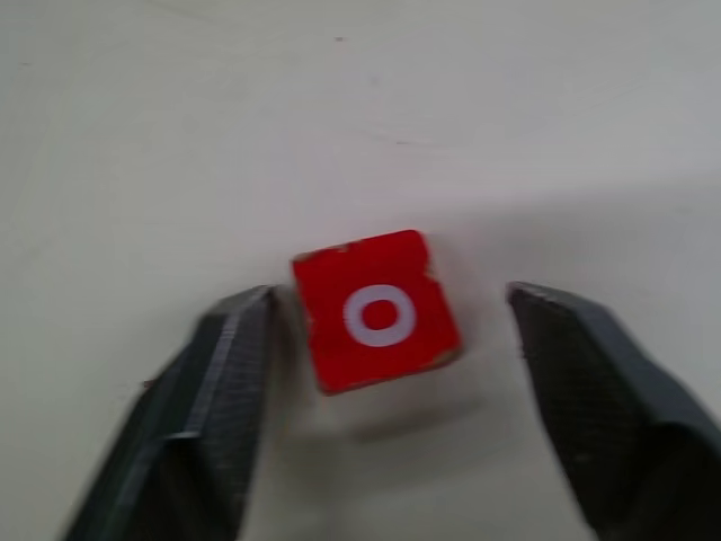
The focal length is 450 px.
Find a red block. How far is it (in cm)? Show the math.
Location: (379, 318)
Endpoints: (359, 241), (393, 377)
Size in the image = √((393 − 359)² + (377 − 241)²) = 140 px
Physical size ≈ 3.2 cm
Distance = focal length × physical size / size in the image = 450 × 3.2 / 140 = 10.3 cm
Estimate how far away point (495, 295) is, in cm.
11.0
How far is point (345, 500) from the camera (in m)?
0.093
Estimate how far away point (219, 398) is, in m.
0.066
